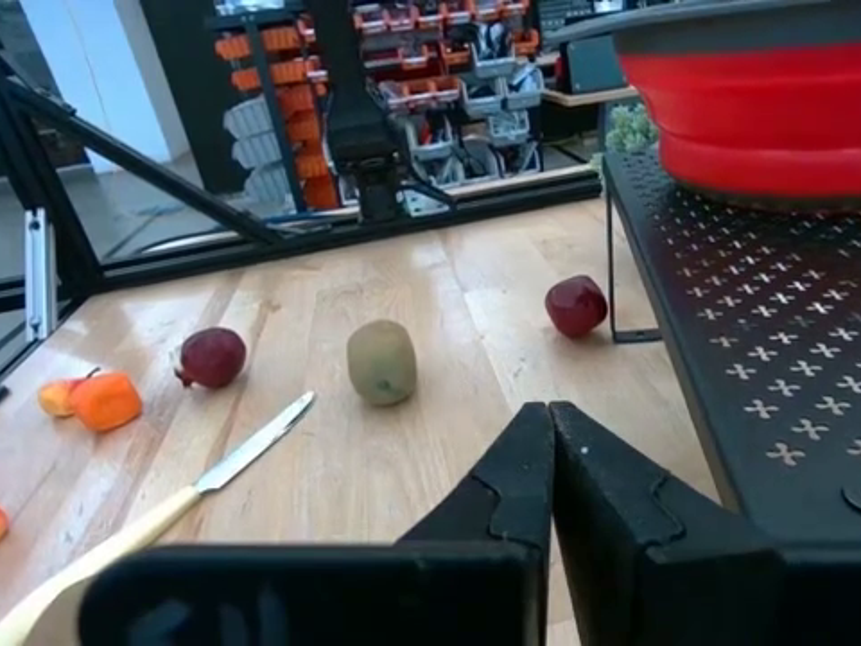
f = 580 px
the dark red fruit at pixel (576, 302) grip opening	4.2 cm
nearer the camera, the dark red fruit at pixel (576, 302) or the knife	the knife
